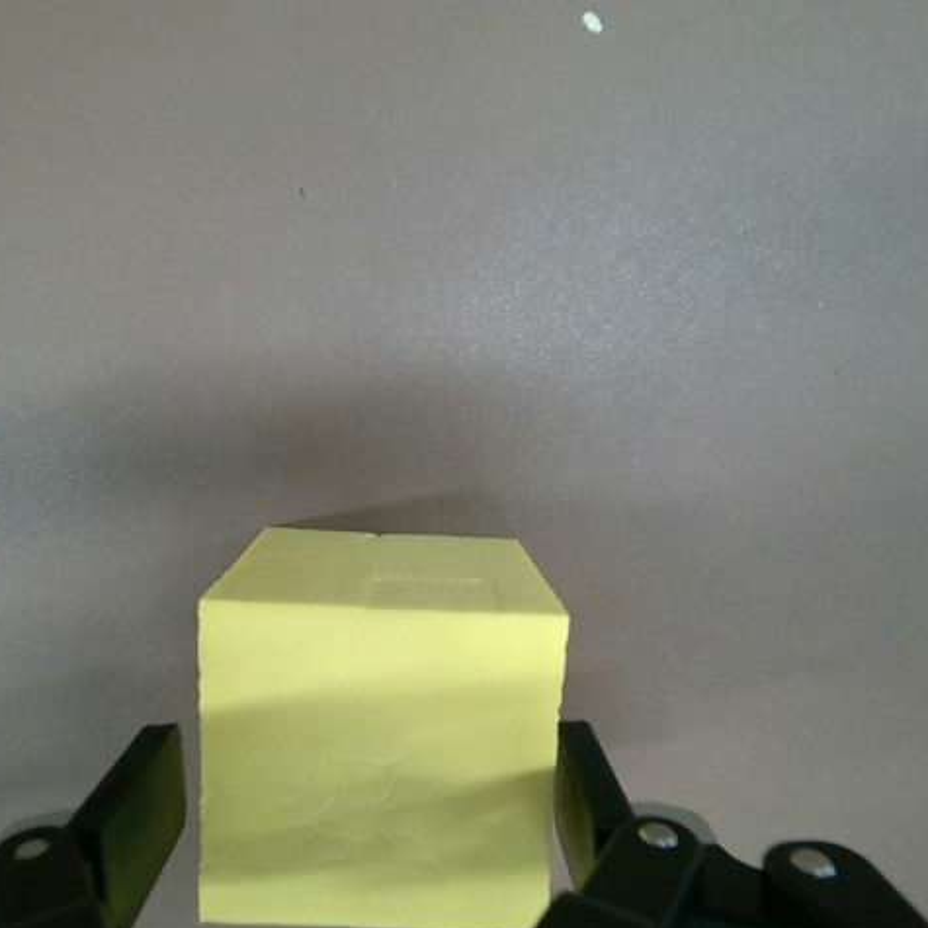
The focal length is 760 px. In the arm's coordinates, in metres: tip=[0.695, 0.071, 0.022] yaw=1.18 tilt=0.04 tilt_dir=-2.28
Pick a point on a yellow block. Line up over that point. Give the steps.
Yellow block: pixel (379, 733)
Going straight down, the gripper lands at: (367, 747)
Gap right in the image ≈ 0.006 m
Gap up in the image ≈ 0.019 m
Image right, in the arm's axes = (cos(yaw), sin(yaw)) = (cos(1.18), sin(1.18)) = (0.381, 0.925)
Image up, in the arm's axes = (-sin(yaw), cos(yaw)) = (-0.925, 0.381)
Move = gap right · image right + gap up · image up = 0.006 · (0.381, 0.925) + 0.019 · (-0.925, 0.381) = (-0.015, 0.013) m
New position = tip + move = (0.695, 0.071) + (-0.015, 0.013) = (0.680, 0.084) m
Length of the move = √((-0.015)² + 0.013²) = 0.01985 m
Lined up to begin with (within 0.02 m)? 0.01985 < 0.02, so yes
